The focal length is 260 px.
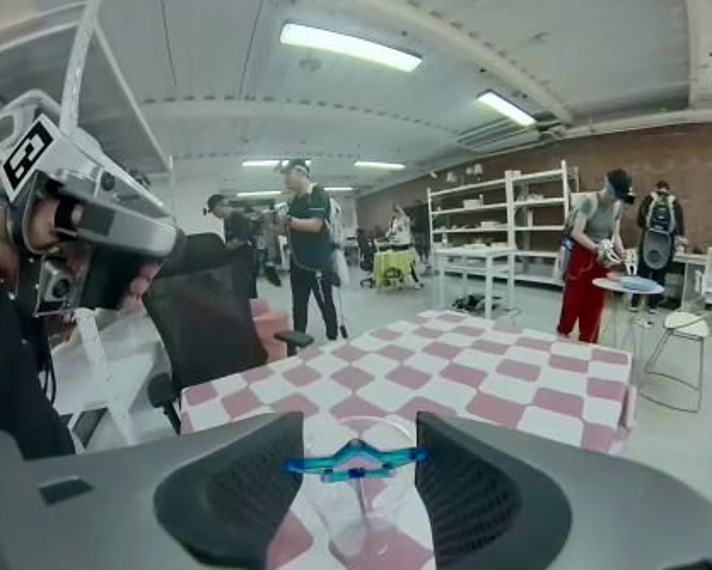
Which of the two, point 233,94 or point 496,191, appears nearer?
point 233,94

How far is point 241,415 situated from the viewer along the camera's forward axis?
0.414 meters

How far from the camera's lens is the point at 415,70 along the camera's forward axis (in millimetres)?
2423

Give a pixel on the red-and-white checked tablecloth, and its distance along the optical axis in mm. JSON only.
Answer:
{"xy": [497, 383], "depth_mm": 424}

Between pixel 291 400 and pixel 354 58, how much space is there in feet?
10.195

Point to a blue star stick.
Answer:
(325, 463)

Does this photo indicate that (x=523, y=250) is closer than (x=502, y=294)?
No

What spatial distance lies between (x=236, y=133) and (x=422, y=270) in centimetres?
452.0

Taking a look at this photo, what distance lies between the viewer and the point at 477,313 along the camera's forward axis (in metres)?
3.018

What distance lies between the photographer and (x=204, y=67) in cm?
187.8

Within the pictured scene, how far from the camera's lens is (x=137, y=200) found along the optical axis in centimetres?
125.9

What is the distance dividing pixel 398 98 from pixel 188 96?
267.4cm

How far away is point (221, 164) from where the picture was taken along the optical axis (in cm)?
466.0

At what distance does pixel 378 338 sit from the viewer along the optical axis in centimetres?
69.5

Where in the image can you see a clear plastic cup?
(366, 521)

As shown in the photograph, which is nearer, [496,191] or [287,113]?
[287,113]

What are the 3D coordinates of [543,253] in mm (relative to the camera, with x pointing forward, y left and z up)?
(3743, -3153, 538)

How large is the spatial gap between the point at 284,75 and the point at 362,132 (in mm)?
2056

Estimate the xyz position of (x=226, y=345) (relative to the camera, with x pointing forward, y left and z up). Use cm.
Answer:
(103.7, 56.5, -26.3)

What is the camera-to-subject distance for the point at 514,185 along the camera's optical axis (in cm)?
400.7
